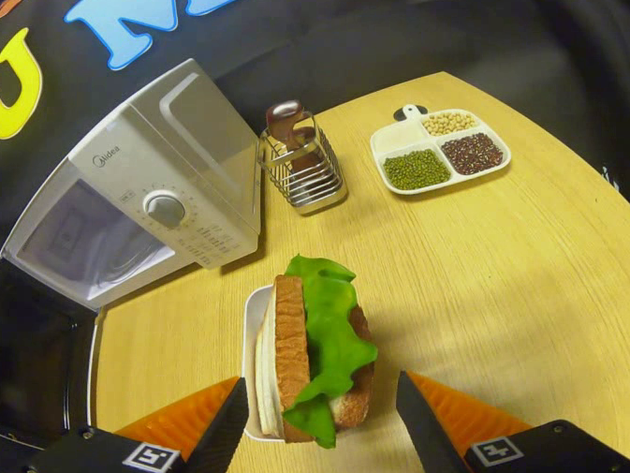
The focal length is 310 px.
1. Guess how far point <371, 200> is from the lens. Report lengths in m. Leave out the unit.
0.342
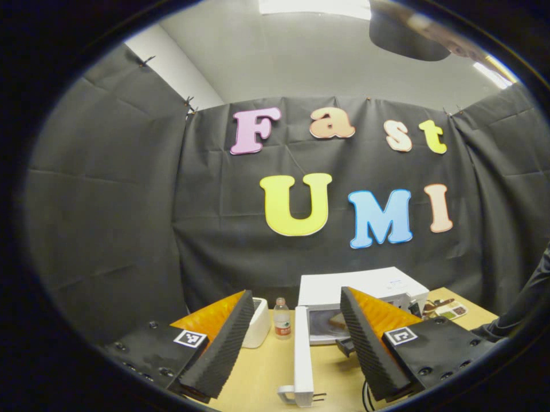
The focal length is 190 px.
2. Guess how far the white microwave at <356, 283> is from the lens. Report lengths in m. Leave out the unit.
0.571
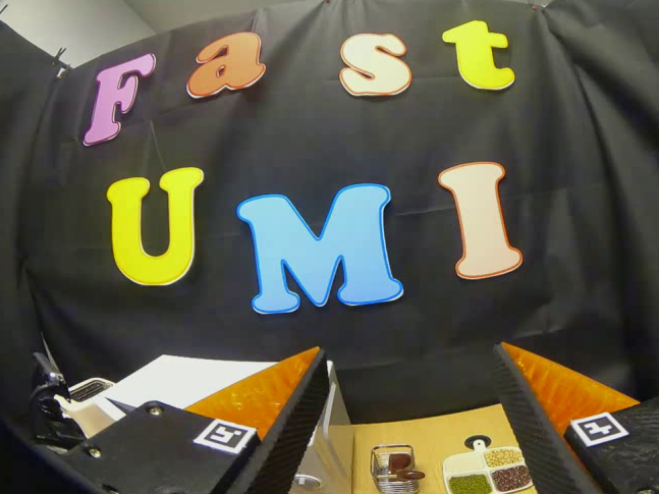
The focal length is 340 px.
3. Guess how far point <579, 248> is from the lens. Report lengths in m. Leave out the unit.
0.630
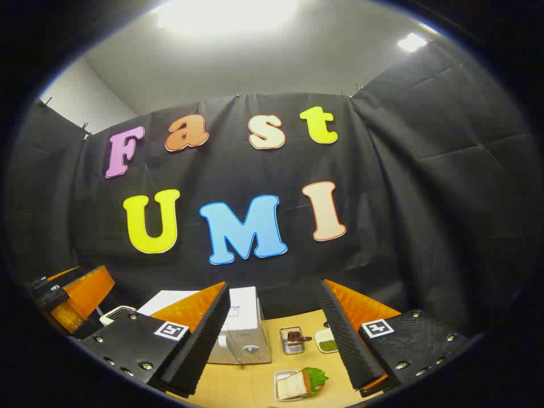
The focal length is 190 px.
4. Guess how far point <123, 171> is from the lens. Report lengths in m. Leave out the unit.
0.674
